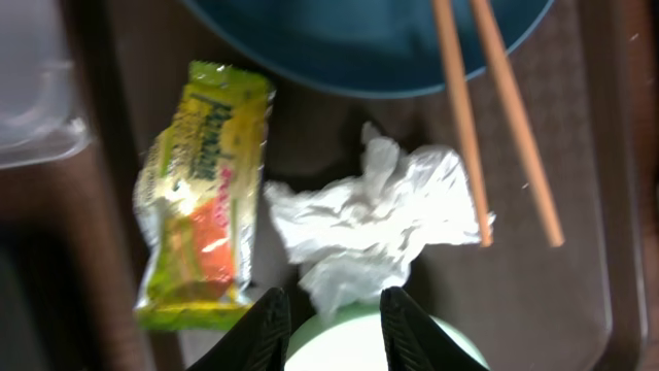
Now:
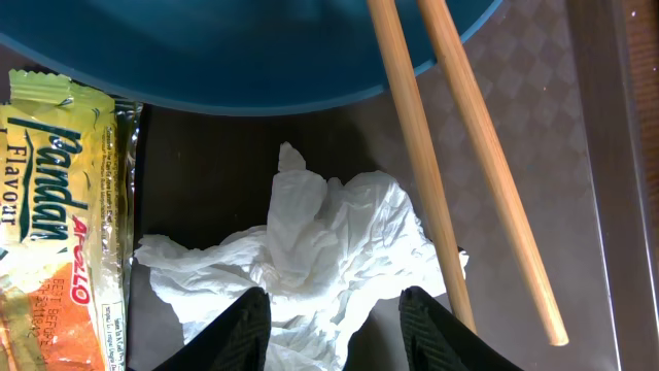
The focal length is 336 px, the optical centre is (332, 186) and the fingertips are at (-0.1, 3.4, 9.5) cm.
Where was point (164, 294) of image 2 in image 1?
[279, 223]
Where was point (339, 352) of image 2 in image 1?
[403, 270]
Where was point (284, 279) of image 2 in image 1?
[371, 213]
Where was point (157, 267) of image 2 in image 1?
[276, 204]
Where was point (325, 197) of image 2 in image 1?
[400, 159]
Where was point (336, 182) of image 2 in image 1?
[404, 151]
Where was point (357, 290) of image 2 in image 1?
[416, 229]
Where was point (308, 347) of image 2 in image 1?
[382, 265]
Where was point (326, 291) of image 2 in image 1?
[396, 226]
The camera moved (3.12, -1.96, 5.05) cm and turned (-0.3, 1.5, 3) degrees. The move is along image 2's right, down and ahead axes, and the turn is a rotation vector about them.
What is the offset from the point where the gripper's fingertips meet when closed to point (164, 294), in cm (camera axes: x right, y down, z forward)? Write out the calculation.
In image 1: (279, 223)
Lens distortion: small
Corrected for the turn = (279, 223) rotated by (0.3, -1.5, -3) degrees = (272, 224)
Shift in x = 272 - 164 = 108 px
Pixels from centre = 272 - 332 = -60 px
Depth = (focal length * move right - pixels from centre * move ahead) / shift = (336 * 3.12 - (-60) * 5.05) / 108 = (1048.32 - (-303)) / 108 = 1351.32 / 108 = 12.5 cm
Right of the camera = (x - centre x) * depth / focal length = (164 - 332) * 12.5 / 336 = -6.2 cm
Down from the camera = (y - centre y) * depth / focal length = (294 - 186) * 12.5 / 336 = 4.0 cm
From the fingertips = (right, down, depth) - fingertips = (-6.2, 4.0, 12.5) - (-0.1, 3.4, 9.5) = (-6.1, 0.6, 3.0) cm
Between the fingers? no
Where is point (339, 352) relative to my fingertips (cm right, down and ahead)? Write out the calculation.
In image 1: (403, 270)
Lens distortion: small
Corrected for the turn = (403, 270) rotated by (0.3, -1.5, -3) degrees = (398, 264)
Shift in y = 264 - 352 = -88 px
Pixels from centre = 264 - 186 = 78 px
Depth = (focal length * move down - pixels from centre * move ahead) / shift = (336 * (-1.96) - 78 * 5.05) / (-88) = (-658.56 - 393.9) / (-88) = -1052.46 / (-88) = 12.0 cm
Right of the camera = (x - centre x) * depth / focal length = (339 - 332) * 12.0 / 336 = 0.2 cm
Down from the camera = (y - centre y) * depth / focal length = (352 - 186) * 12.0 / 336 = 5.9 cm
From the fingertips = (right, down, depth) - fingertips = (0.2, 5.9, 12.0) - (-0.1, 3.4, 9.5) = (0.3, 2.5, 2.5) cm
Between the fingers? no
